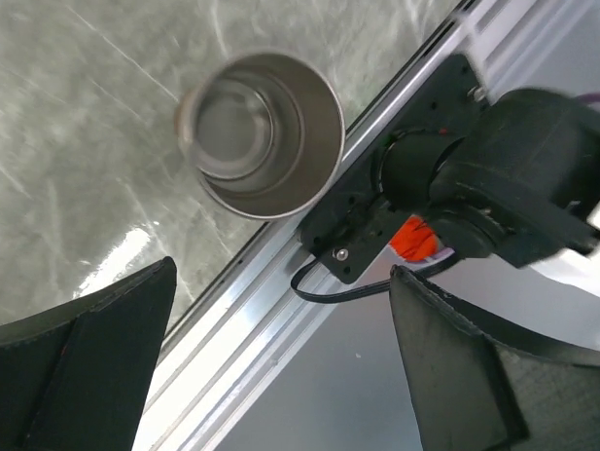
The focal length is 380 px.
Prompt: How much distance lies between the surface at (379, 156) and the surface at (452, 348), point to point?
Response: The surface at (379, 156) and the surface at (452, 348) sit about 21.5 cm from each other.

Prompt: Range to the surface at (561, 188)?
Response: Relative to the camera, the surface at (561, 188) sits at a depth of 17.1 cm.

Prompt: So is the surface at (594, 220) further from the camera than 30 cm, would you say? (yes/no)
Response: no

